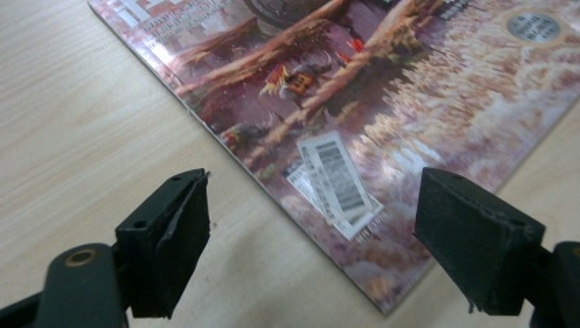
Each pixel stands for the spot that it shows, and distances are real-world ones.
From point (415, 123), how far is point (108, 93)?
0.542 ft

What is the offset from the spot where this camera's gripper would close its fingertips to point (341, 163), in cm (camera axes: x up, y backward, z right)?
(0.8, -1.3, 1.2)

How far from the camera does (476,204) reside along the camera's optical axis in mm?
69

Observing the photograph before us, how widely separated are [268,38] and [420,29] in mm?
84

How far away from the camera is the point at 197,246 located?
8.6 centimetres

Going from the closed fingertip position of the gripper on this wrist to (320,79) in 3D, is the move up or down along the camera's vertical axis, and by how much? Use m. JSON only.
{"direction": "up", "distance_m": 0.050}

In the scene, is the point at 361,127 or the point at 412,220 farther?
the point at 361,127

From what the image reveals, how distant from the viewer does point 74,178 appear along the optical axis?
0.142 metres

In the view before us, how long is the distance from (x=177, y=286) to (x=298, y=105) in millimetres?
98

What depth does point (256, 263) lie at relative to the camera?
11.6 cm

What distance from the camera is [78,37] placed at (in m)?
0.197

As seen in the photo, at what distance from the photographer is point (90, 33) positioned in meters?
0.198

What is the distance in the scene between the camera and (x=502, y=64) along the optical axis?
0.476 feet

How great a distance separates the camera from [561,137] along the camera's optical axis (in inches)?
5.17

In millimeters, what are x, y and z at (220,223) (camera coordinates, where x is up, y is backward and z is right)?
(-25, -125, -29)

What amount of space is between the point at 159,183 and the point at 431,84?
13.8 cm

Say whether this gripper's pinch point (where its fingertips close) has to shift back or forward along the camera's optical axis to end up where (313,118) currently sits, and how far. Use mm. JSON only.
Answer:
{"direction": "forward", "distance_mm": 26}

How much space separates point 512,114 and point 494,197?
83 mm

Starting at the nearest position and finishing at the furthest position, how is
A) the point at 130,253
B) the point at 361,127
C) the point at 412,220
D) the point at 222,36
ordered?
the point at 130,253
the point at 412,220
the point at 361,127
the point at 222,36

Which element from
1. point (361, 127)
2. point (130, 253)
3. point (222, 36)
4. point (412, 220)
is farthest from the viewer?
point (222, 36)

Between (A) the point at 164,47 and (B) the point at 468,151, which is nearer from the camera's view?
(B) the point at 468,151

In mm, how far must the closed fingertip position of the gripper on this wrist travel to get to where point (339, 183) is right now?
14

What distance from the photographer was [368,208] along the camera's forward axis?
116 millimetres

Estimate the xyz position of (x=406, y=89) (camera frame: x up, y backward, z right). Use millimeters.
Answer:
(36, -143, 56)

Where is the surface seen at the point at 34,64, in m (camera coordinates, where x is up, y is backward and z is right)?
(0.063, -0.186, -0.161)

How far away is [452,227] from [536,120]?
90 millimetres

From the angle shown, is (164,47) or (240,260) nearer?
(240,260)
